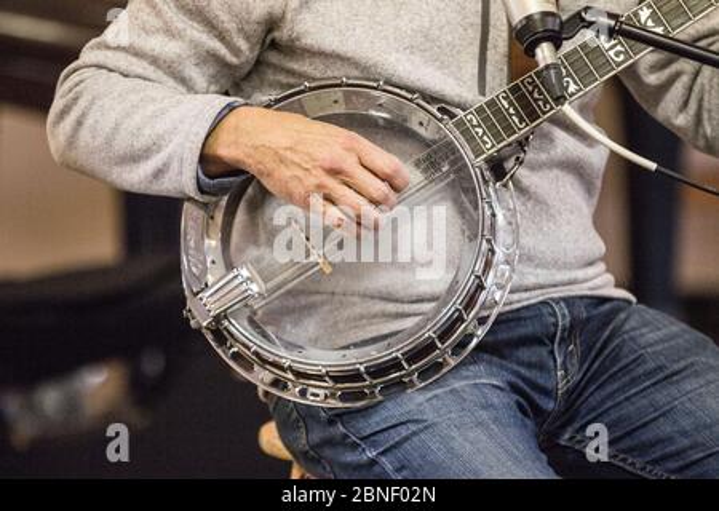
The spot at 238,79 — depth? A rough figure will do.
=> 1.89 metres
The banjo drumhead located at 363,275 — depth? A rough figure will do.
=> 1.81 metres
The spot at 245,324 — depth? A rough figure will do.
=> 1.79 metres
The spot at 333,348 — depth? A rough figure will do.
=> 1.80 metres
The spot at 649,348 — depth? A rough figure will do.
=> 1.91 metres
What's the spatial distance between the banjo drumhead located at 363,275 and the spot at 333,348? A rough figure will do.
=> 0.07 metres
